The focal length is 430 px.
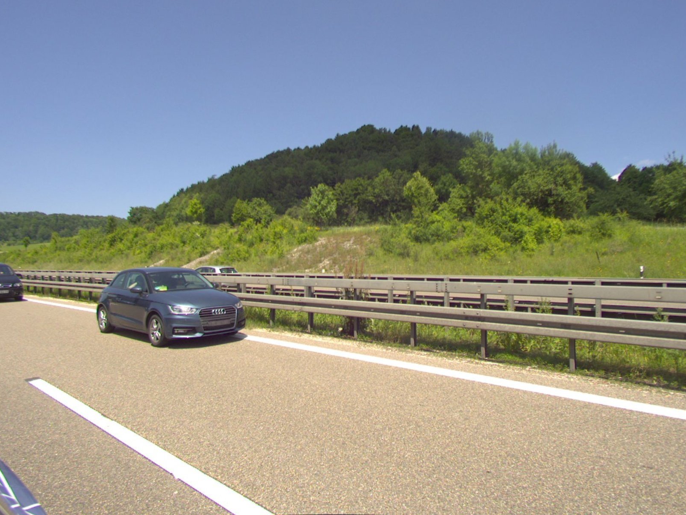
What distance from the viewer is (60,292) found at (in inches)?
819

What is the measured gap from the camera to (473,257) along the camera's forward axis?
32229mm

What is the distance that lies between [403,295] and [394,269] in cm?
2557

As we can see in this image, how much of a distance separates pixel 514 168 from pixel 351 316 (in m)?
47.1

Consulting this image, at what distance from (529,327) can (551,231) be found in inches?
1154

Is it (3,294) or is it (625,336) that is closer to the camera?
(625,336)

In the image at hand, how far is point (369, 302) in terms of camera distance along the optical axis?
7999mm

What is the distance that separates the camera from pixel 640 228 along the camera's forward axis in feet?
94.6

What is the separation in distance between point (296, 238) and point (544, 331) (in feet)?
147

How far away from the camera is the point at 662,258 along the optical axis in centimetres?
2446

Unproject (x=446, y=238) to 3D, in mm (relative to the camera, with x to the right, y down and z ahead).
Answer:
(9104, -1620, 37660)

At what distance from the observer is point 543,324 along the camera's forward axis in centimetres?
615

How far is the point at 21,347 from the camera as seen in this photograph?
7.74m

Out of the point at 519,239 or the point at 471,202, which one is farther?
the point at 471,202

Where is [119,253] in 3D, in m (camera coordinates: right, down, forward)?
(-40.68, -0.67, 77.14)

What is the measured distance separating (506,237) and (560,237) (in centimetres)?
366

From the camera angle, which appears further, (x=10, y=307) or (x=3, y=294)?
(x=3, y=294)

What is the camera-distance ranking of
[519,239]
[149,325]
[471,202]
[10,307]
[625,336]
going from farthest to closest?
[471,202], [519,239], [10,307], [149,325], [625,336]

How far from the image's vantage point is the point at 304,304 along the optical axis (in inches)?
363

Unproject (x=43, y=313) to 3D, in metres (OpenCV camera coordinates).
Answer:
(-9.73, 1.75, 13.75)

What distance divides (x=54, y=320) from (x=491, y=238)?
28489mm

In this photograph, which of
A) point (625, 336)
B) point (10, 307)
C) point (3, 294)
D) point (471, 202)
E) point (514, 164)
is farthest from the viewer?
point (471, 202)

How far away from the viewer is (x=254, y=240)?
5396 centimetres
